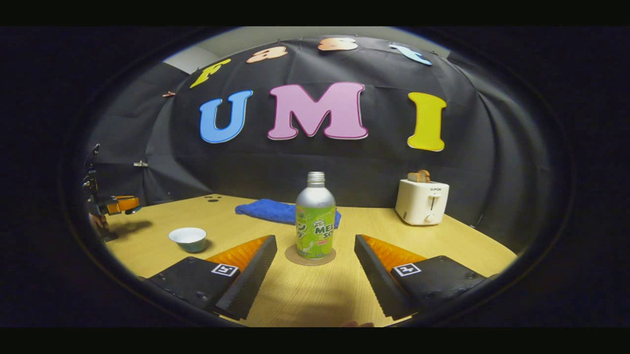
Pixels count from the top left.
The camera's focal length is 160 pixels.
Q: Is it the case that the white toaster at (422, 201) is closer to the camera than the round coaster at (312, 262)?
A: no
Q: distance from camera to pixel (396, 252) (mm)?
A: 99 mm, roughly.
Q: What's the camera-distance offset of pixel (377, 146) beyond pixel (362, 239) (mm)?
A: Pixel (377, 146) sits 388 mm further back.
Q: Along the viewing direction, how far away is pixel (297, 110) (mm)?
A: Around 524 mm.
Q: Please verify whether the lens is less than 420 mm from pixel (307, 226).
A: yes
Q: I'd like the distance from the camera to pixel (316, 145). In mm, please.
A: Estimated at 553 mm.
Q: Distance of pixel (353, 68) from the lens (mm)?
A: Its depth is about 458 mm.
